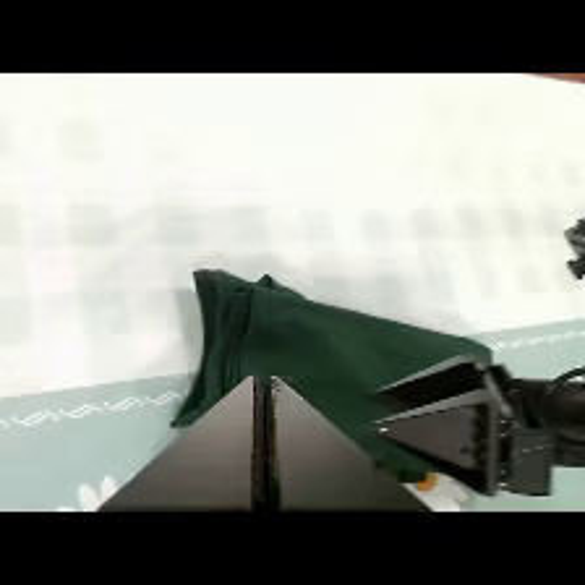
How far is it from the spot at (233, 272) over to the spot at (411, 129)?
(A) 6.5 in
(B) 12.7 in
B
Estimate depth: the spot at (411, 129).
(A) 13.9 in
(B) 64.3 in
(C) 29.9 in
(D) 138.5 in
C
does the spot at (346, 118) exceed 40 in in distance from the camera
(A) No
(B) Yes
A
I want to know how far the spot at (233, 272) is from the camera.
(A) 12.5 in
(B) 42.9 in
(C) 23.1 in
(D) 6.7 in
C
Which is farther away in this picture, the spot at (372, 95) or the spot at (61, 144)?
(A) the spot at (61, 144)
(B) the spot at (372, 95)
B
